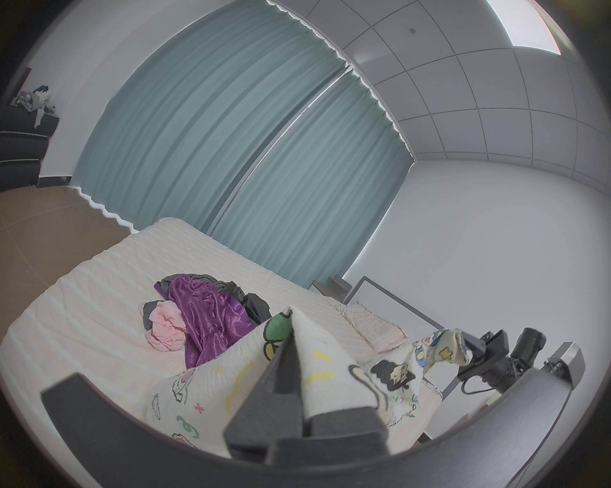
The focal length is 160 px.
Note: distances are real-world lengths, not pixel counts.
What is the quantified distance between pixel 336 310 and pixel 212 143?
6.142 feet

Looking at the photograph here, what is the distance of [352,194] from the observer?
1.895 metres

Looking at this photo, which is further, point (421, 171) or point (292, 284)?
point (421, 171)

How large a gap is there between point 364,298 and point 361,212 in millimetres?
1073

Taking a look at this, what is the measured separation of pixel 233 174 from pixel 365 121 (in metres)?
1.688

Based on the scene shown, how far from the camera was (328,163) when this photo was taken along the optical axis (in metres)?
1.652

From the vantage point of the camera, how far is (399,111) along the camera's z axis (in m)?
1.613

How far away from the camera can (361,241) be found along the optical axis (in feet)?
7.213

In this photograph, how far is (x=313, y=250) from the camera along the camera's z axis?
6.263ft

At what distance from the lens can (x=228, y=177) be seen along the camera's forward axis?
1306 millimetres

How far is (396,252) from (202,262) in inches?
75.66

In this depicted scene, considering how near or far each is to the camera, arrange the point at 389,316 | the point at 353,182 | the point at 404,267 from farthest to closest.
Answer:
the point at 353,182 > the point at 404,267 > the point at 389,316

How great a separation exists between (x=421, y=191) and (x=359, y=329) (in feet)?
6.351

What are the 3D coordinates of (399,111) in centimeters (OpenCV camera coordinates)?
(125.7, -176.6, 161.4)

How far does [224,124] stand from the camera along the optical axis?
3.751 ft

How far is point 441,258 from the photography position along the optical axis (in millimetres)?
1348

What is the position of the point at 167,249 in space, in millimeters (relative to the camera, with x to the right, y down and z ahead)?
(-632, 26, 626)

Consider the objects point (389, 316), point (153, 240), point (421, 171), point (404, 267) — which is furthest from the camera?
point (421, 171)

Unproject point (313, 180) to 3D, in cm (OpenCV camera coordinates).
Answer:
(9.9, -65.7, 164.9)

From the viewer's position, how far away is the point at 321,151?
157.6cm

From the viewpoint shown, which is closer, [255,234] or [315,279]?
[255,234]

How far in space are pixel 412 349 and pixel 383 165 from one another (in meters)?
2.332

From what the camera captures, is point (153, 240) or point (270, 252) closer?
point (153, 240)
